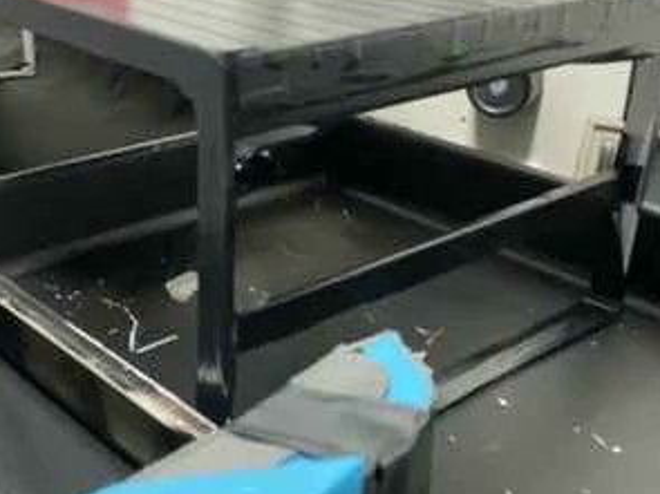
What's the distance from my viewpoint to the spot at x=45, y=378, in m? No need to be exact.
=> 0.36
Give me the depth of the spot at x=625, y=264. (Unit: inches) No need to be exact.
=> 18
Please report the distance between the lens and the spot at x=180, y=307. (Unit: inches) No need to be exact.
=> 18
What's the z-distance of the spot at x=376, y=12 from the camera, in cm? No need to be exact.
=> 32
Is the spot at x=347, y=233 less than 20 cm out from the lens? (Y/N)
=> N
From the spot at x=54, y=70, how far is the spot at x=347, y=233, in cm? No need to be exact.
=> 40
